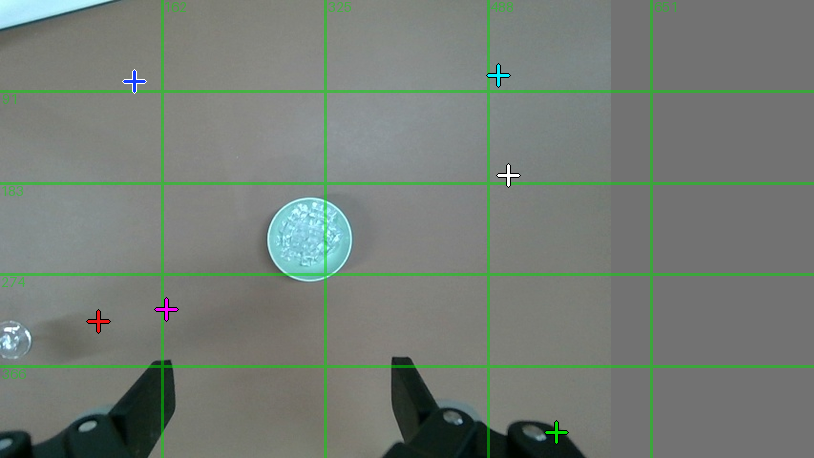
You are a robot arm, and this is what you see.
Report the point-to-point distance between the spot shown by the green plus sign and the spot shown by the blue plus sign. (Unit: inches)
27.2
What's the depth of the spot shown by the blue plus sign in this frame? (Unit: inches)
24.0
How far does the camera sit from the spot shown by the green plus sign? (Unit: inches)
3.7
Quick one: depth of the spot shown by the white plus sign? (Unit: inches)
24.8
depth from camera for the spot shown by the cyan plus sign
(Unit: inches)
24.1
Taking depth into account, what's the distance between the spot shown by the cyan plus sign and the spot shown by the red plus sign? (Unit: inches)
32.1
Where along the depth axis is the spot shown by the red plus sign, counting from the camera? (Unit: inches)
25.9
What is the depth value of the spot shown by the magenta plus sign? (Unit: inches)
25.8
